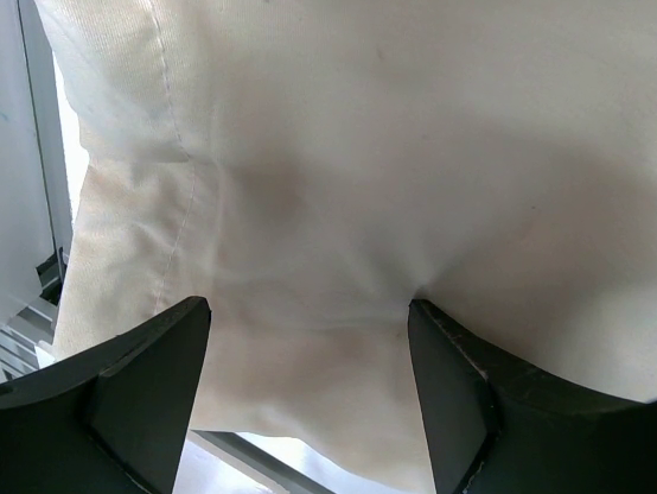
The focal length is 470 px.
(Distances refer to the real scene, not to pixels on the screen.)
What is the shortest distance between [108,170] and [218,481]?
0.240 metres

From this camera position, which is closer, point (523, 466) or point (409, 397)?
point (523, 466)

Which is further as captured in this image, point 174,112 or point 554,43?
point 174,112

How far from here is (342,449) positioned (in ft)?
0.579

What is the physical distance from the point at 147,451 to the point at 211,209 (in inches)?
2.90

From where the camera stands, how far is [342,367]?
16.4 centimetres

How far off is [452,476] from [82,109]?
0.145 metres

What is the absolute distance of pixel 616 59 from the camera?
0.300ft

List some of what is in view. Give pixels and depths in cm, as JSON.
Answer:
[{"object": "beige cloth", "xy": [368, 145], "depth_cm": 12.0}]

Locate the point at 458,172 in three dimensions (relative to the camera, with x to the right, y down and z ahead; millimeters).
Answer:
(32, -18, 115)

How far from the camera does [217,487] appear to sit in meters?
0.317

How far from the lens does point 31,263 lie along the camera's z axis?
0.306m

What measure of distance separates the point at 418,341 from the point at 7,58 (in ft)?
0.734

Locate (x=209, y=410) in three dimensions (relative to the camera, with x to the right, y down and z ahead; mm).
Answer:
(-47, 65, 183)

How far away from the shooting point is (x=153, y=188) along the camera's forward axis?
0.150 meters

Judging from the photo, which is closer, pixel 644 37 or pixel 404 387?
pixel 644 37

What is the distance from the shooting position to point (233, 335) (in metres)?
0.168

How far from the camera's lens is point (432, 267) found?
13.3 centimetres
